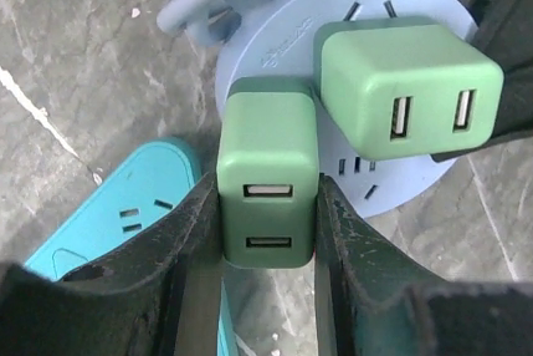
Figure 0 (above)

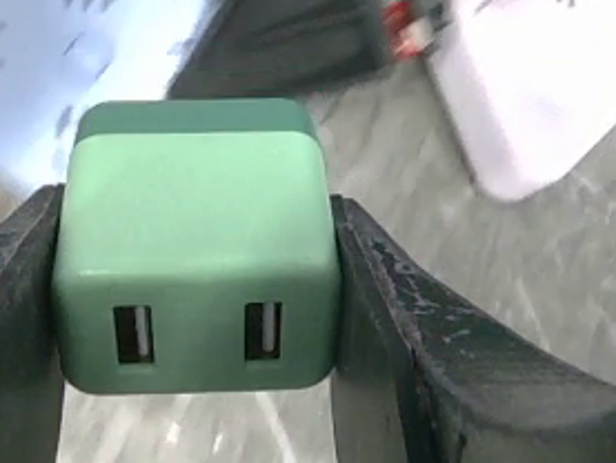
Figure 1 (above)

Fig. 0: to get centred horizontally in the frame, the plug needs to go left.
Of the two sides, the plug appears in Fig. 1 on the left.
